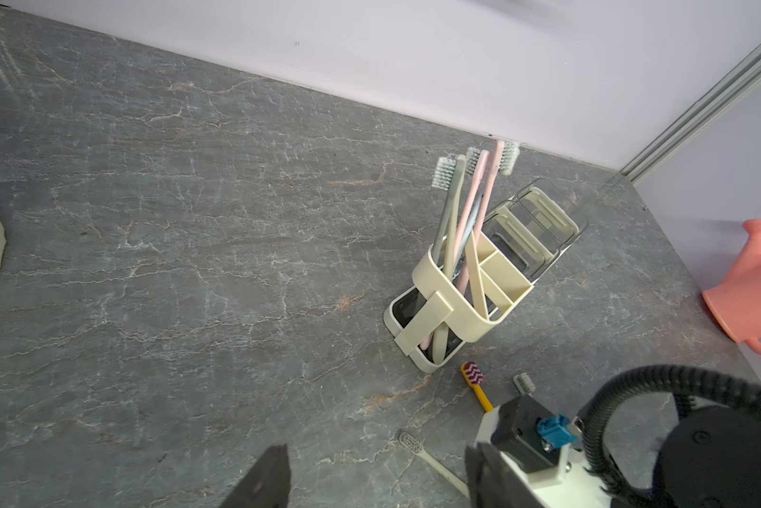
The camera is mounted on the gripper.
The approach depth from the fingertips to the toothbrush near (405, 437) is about 139 millimeters.
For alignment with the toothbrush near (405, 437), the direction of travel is right.
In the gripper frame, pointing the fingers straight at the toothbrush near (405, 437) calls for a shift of 30 millimeters right and 163 millimeters down.
